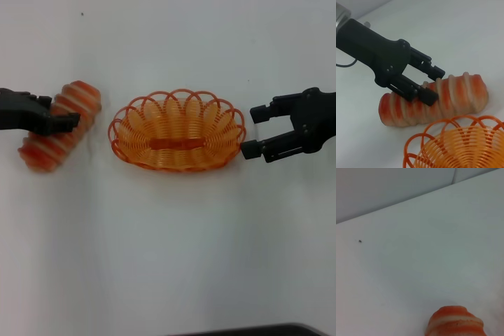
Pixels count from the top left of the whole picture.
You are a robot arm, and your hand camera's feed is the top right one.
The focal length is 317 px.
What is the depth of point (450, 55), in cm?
54.1
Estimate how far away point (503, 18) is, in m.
0.571
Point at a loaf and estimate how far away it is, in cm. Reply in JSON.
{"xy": [460, 91], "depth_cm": 40.3}
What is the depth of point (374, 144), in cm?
43.7
